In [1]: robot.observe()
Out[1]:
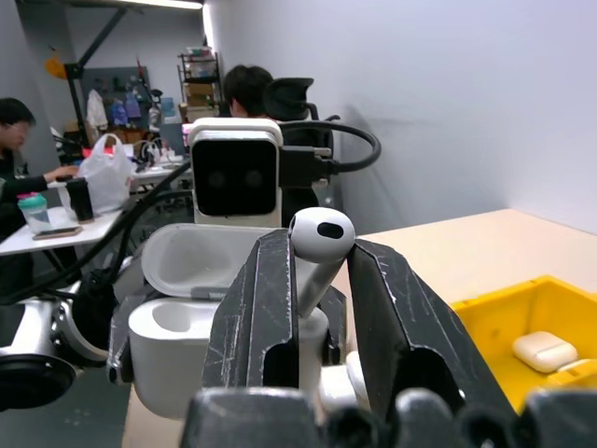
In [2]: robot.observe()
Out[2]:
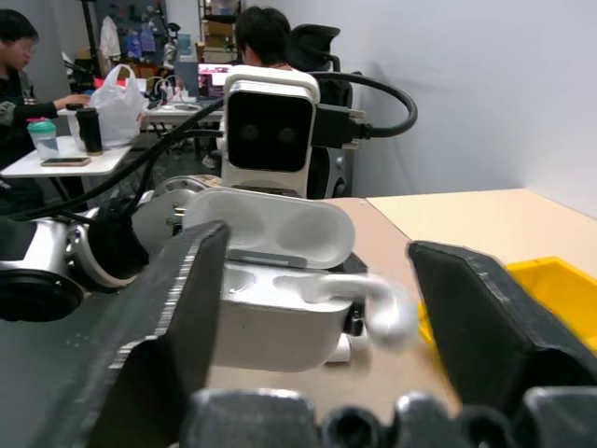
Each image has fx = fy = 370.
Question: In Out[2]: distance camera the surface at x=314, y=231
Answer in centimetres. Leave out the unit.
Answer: 14.1

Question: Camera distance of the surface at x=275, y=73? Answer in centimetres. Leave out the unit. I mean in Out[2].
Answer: 16.2

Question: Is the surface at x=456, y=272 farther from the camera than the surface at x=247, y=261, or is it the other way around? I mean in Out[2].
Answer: surface at x=247, y=261

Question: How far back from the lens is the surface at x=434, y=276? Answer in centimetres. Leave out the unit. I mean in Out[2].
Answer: 8.8

